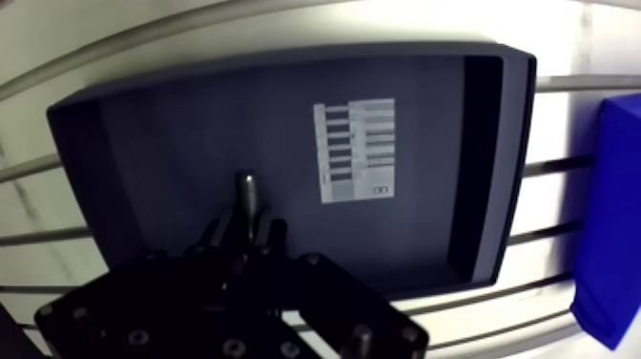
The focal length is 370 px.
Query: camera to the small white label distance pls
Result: 6.3 inches.
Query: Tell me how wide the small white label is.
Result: 1.4 inches.
